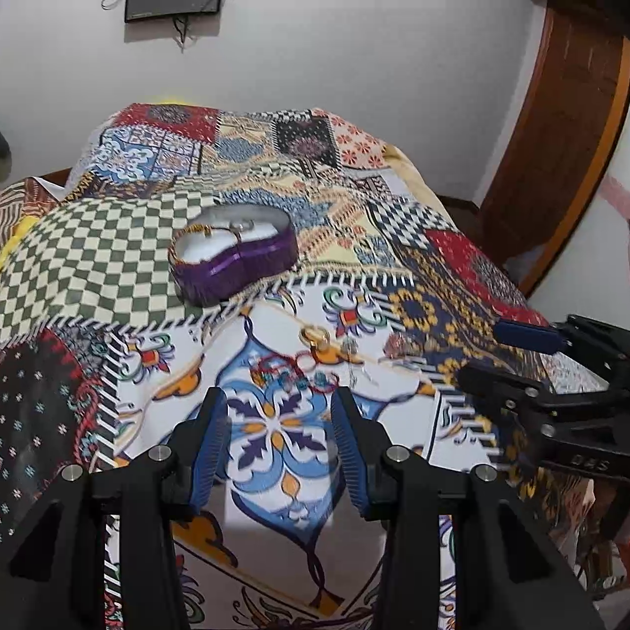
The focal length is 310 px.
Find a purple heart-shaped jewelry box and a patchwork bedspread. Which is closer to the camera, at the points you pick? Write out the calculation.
Purple heart-shaped jewelry box: pixel (235, 258), depth ≈ 21.2 cm
Patchwork bedspread: pixel (91, 248), depth ≈ 24.4 cm
Compare the depths: 21.2 < 24.4
Closer: purple heart-shaped jewelry box
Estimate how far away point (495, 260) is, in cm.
150.5
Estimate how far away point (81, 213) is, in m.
0.262
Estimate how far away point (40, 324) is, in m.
0.183
